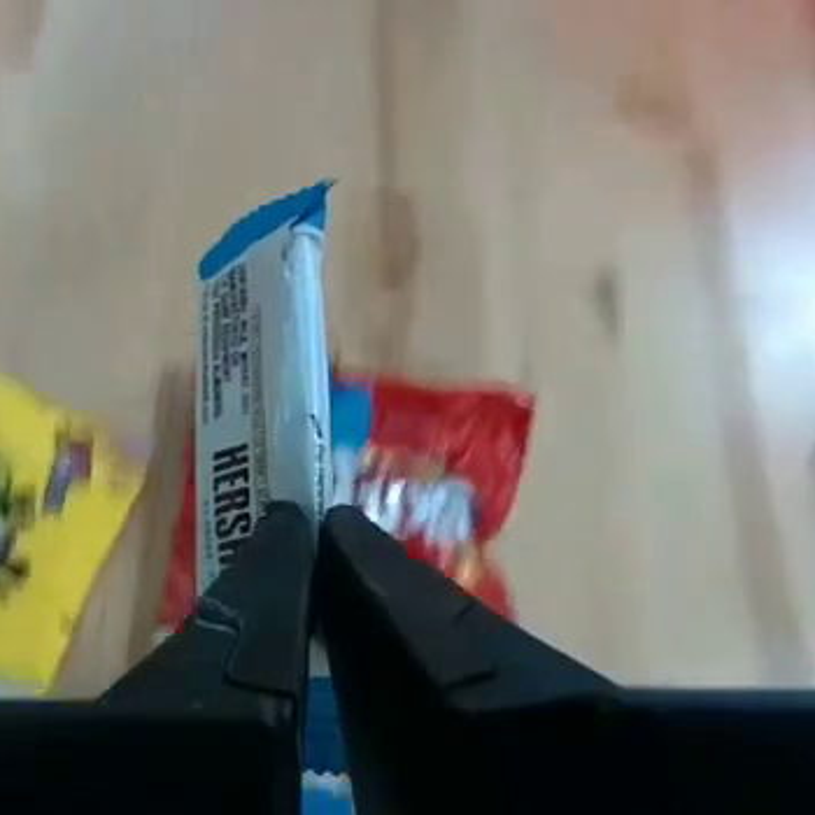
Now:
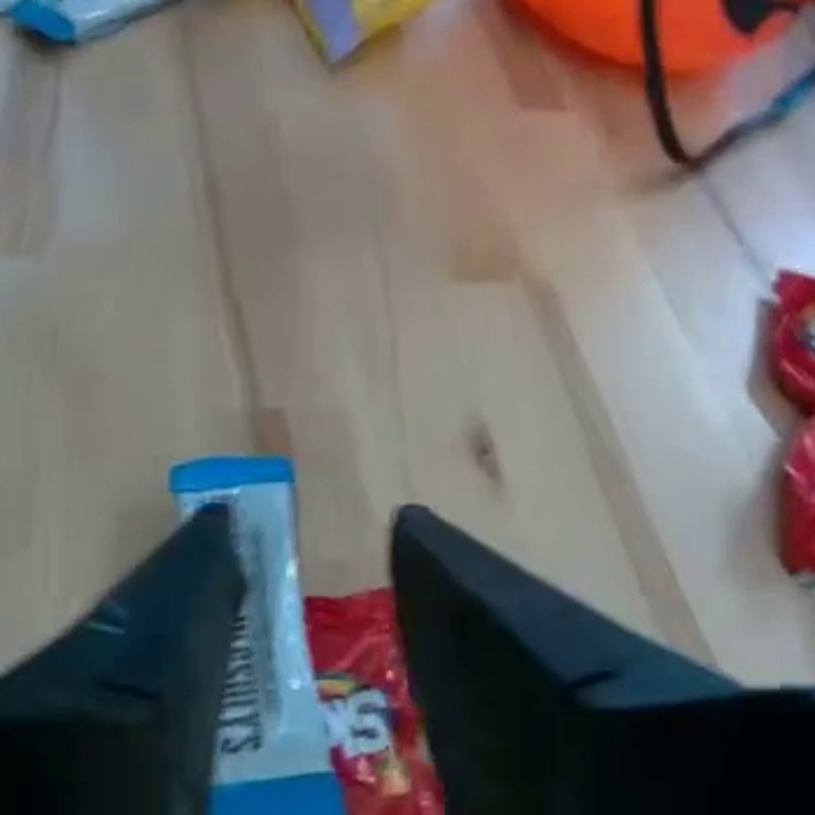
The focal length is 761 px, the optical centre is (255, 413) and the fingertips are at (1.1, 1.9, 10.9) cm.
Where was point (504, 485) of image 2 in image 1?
[619, 334]
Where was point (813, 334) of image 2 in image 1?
out of view
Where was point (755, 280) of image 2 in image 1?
out of view
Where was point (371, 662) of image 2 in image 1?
[467, 454]
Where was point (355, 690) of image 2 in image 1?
[445, 476]
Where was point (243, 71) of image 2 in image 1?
out of view
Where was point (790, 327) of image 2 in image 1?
out of view
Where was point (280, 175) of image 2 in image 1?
out of view
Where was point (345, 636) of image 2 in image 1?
[442, 426]
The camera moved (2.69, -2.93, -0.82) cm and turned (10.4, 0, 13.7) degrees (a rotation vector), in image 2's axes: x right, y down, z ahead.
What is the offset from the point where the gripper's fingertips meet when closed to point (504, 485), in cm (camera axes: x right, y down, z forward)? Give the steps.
Same point in image 1: (619, 334)
Lens distortion: small
Corrected for the turn = (619, 334) rotated by (-10.4, 0, -13.7) degrees = (602, 388)
Disparity in x = 602 - 504 = 98 px
Pixels from centre = 602 - 255 = 347 px
Depth = (focal length × move right - pixels from centre × move ahead) / disparity = (761 × 2.69 - 347 × (-0.82)) / 98 = (2047.09 - (-284.54)) / 98 = 2331.63 / 98 = 23.8 cm
Right of the camera = (x - centre x) × depth / focal length = (504 - 255) × 23.8 / 761 = 7.8 cm
Down from the camera = (y - centre y) × depth / focal length = (485 - 413) × 23.8 / 761 = 2.3 cm
From the fingertips = (right, down, depth) - fingertips = (7.8, 2.3, 23.8) - (1.1, 1.9, 10.9) = (6.7, 0.4, 12.9) cm
Between the fingers? no
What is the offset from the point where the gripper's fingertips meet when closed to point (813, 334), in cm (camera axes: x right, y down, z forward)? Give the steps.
Same point in image 1: out of view, so can't triangulate
Depth ≈ 26.2 cm
Right of the camera ≈ 19.5 cm
Down from the camera ≈ -2.8 cm
From the fingertips = (right, down, depth) - fingertips = (19.5, -2.8, 26.2) - (1.1, 1.9, 10.9) = (18.4, -4.7, 15.3) cm
Between the fingers? no
